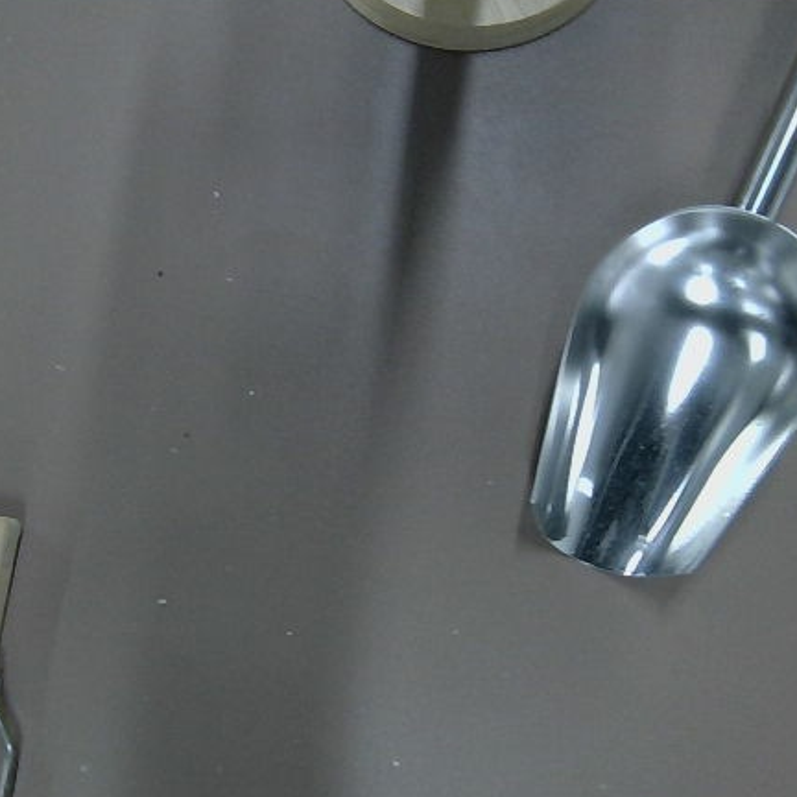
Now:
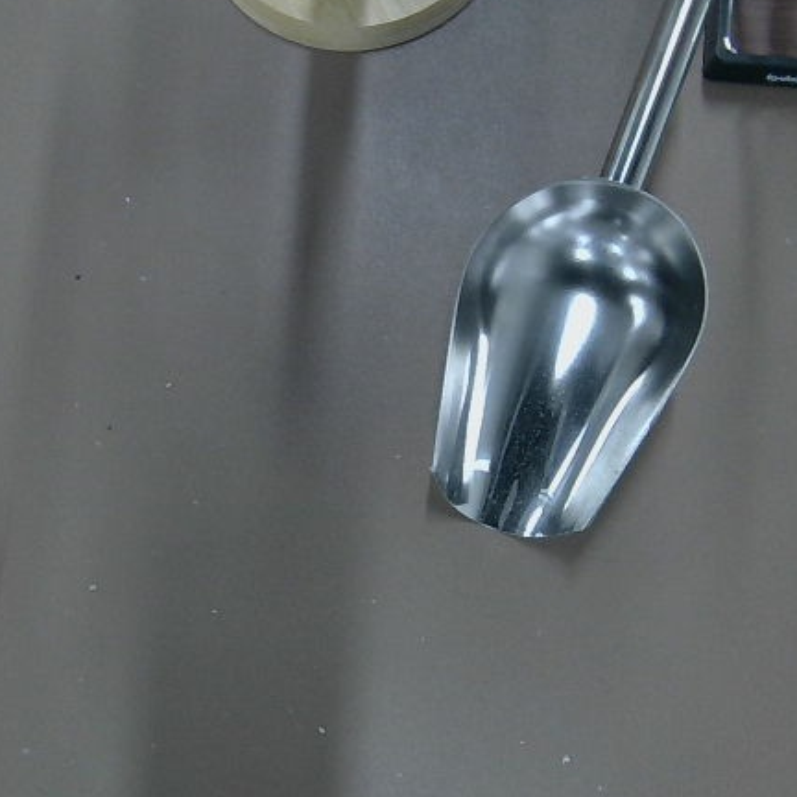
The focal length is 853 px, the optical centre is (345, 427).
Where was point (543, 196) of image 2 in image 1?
[668, 222]
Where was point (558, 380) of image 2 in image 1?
[669, 415]
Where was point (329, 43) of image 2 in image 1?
[438, 41]
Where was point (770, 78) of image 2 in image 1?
out of view
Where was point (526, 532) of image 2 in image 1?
[626, 571]
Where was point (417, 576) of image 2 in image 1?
[504, 610]
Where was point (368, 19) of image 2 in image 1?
[482, 18]
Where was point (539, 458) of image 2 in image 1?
[642, 495]
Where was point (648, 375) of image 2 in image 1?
[764, 418]
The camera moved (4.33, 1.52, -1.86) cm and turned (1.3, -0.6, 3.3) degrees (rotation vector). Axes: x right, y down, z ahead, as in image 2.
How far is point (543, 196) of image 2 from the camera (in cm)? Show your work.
Match in image 1: (668, 222)
Lens distortion: small
Without the rotation = (668, 222) rotated by (-1.3, 0.6, -3.3) degrees = (665, 223)
Disparity in x = 665 - 543 = 122 px
Pixels from centre = 665 - 345 = 320 px
Depth = (focal length * move right - pixels from centre * move ahead) / disparity = (853 * 4.33 - 320 * (-1.86)) / 122 = (3693.49 - (-595.2)) / 122 = 4288.69 / 122 = 35.2 cm
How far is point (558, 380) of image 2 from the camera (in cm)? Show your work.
Match in image 1: (669, 415)
Lens distortion: small
Without the rotation = (669, 415) rotated by (-1.3, 0.6, -3.3) degrees = (678, 415)
Disparity in x = 678 - 558 = 120 px
Pixels from centre = 678 - 345 = 333 px
Depth = (focal length * move right - pixels from centre * move ahead) / disparity = (853 * 4.33 - 333 * (-1.86)) / 120 = (3693.49 - (-619.38)) / 120 = 4312.87 / 120 = 35.9 cm
